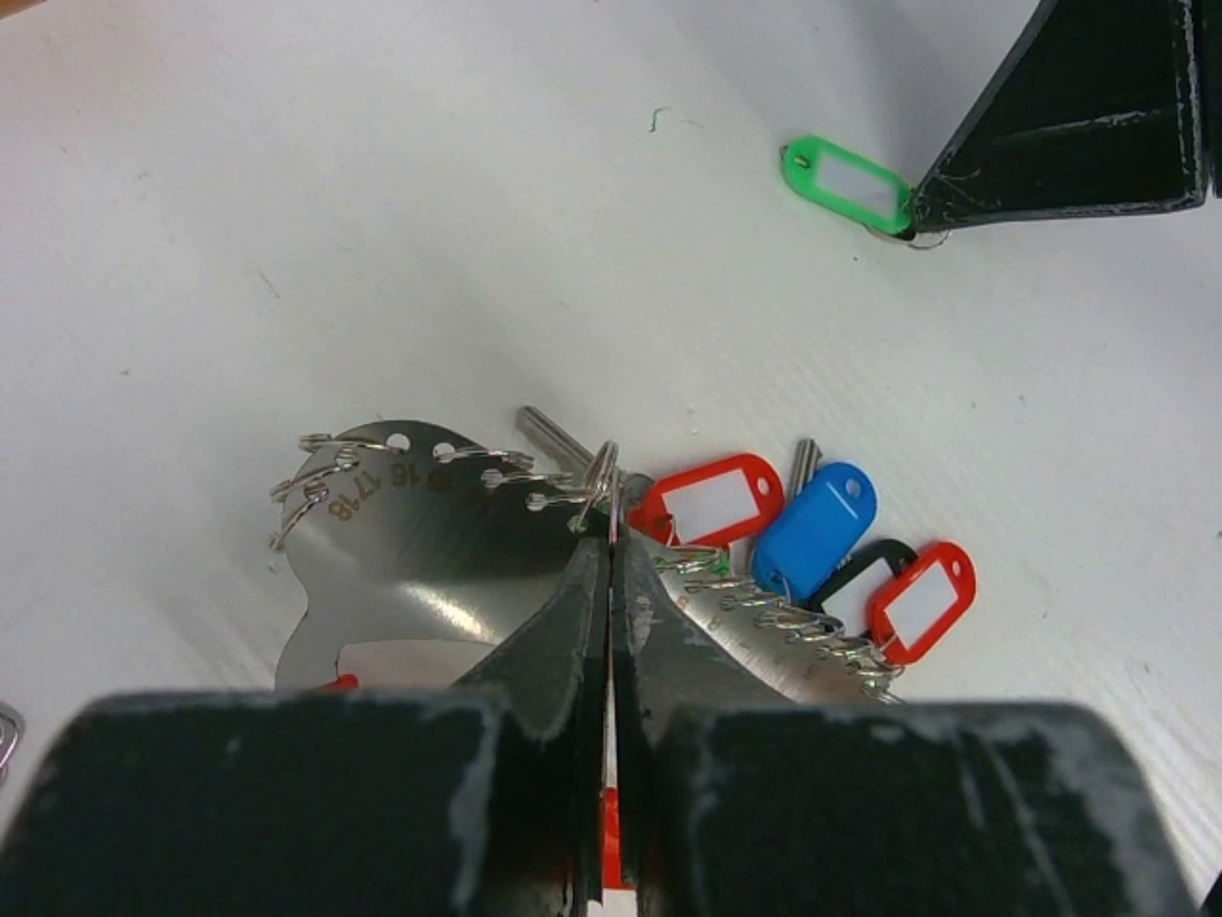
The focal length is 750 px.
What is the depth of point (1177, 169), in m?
0.179
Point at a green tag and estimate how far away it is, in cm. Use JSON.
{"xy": [821, 170], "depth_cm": 23.8}
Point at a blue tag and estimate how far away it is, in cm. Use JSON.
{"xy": [799, 553], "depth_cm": 20.8}
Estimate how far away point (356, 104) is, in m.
0.199
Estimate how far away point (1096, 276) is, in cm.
27.0
